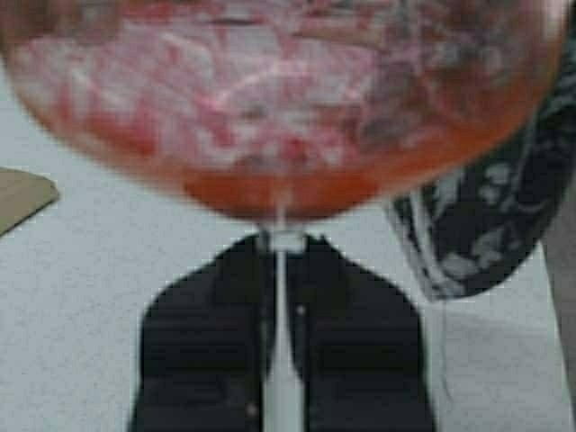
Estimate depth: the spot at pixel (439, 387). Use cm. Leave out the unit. 34.3
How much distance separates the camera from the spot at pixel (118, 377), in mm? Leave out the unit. 345
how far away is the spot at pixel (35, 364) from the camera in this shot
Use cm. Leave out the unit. 35.3
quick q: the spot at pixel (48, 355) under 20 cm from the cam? no
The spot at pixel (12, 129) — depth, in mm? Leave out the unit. 689
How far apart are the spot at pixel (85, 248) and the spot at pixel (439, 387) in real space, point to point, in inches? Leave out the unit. 11.2
